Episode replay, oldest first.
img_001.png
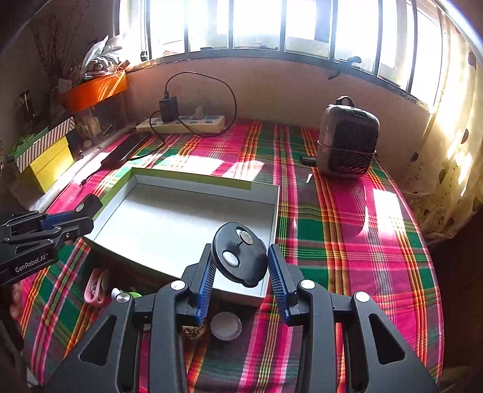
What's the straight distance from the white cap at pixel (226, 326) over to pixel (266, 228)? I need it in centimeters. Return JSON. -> {"estimate_cm": 12.9}
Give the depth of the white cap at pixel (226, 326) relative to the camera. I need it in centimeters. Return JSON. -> {"estimate_cm": 13.5}
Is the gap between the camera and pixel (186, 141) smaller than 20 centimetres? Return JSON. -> {"estimate": false}
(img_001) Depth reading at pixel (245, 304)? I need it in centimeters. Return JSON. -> {"estimate_cm": 16.1}
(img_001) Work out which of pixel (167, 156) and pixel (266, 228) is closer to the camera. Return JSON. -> {"estimate": "pixel (266, 228)"}
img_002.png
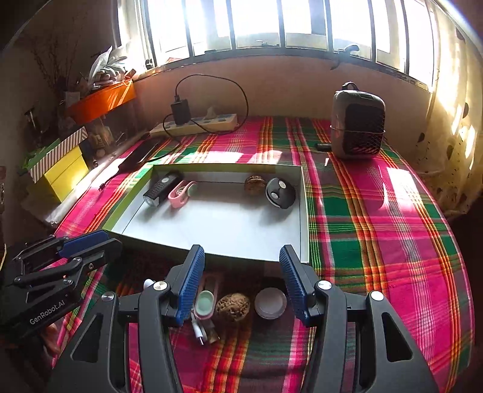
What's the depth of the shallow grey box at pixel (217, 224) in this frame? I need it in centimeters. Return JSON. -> {"estimate_cm": 22.6}
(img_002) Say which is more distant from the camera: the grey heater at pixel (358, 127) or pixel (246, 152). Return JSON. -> {"estimate": "pixel (246, 152)"}
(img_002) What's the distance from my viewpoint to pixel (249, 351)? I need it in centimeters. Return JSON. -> {"estimate_cm": 11.9}
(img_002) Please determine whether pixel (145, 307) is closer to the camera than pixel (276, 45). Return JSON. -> {"estimate": true}
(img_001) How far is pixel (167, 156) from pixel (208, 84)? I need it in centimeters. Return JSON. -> {"estimate_cm": 27.9}
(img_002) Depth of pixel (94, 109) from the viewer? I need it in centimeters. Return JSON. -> {"estimate_cm": 36.7}
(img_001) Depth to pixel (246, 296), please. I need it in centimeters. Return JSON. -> {"estimate_cm": 14.1}
